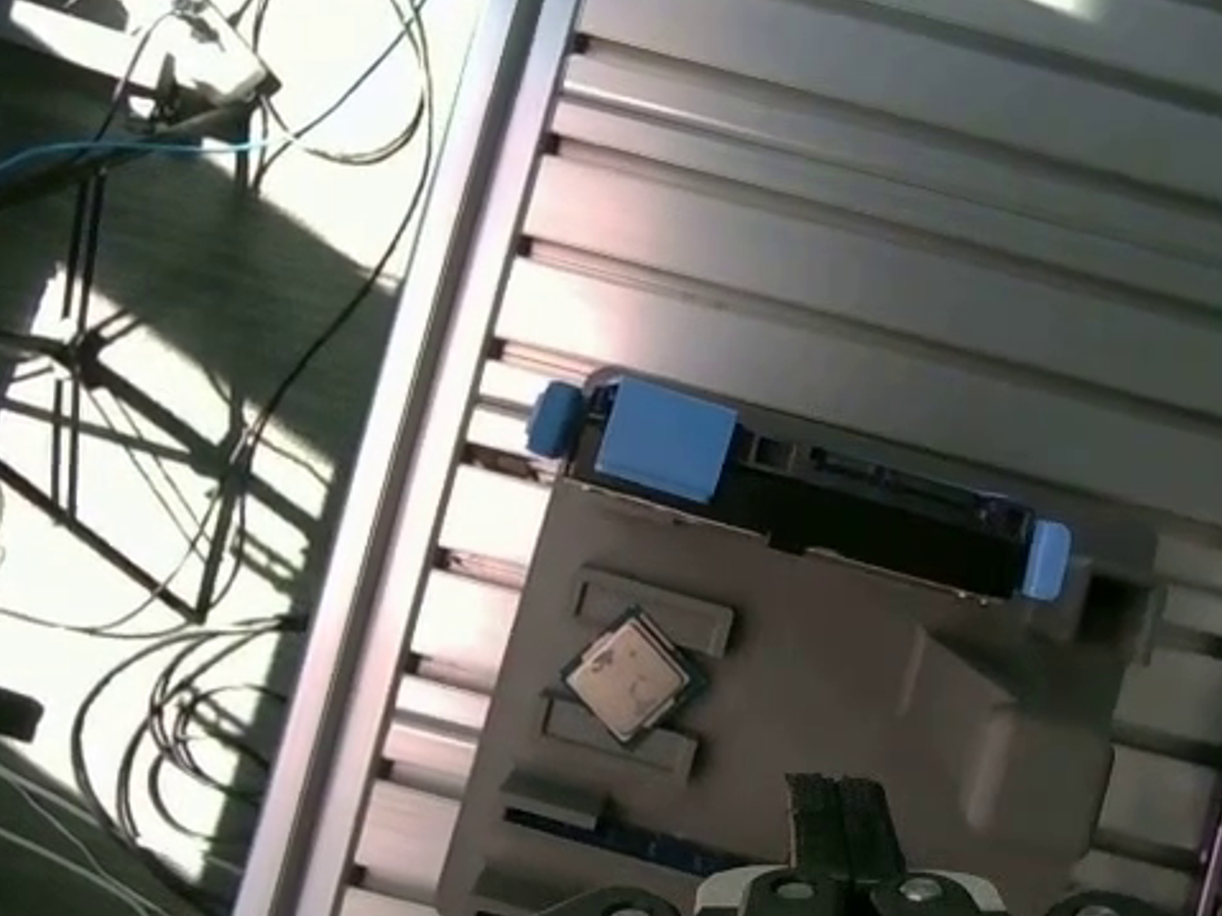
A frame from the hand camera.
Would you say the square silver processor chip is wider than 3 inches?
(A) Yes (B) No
(B)
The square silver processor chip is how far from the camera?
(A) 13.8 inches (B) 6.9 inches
(A)
